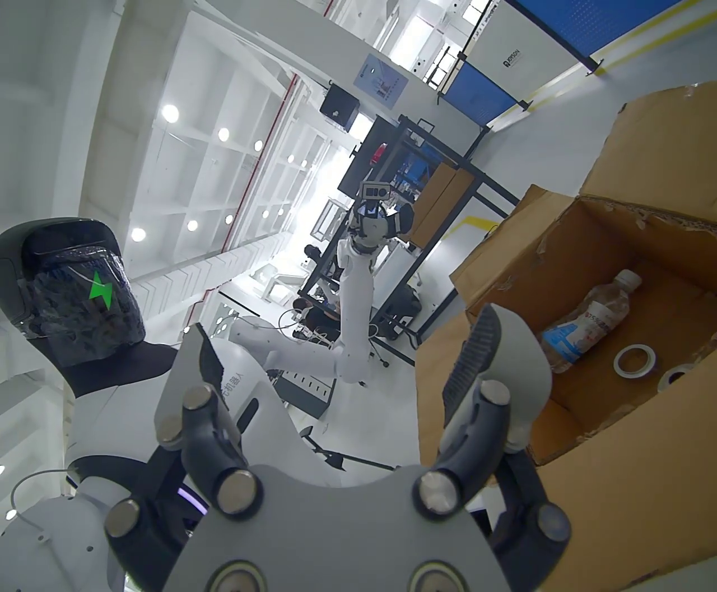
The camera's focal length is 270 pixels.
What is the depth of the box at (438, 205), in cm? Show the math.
Actual size ≈ 12.9 cm
Endpoints: (421, 194), (449, 213)
Apparent size = √((449 − 421)² + (213 − 194)²) = 34 px
Distance = focal length × actual size / apparent size = 270 × 12.9 / 34 = 102.4 cm
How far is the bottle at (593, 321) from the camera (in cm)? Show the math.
Actual size ≈ 5.1 cm
Endpoints: (579, 305), (605, 334)
Apparent size = √((605 − 579)² + (334 − 305)²) = 39 px
Distance = focal length × actual size / apparent size = 270 × 5.1 / 39 = 35.3 cm
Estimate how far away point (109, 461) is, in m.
0.325
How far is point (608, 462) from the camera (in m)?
0.157
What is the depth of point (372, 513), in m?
0.054
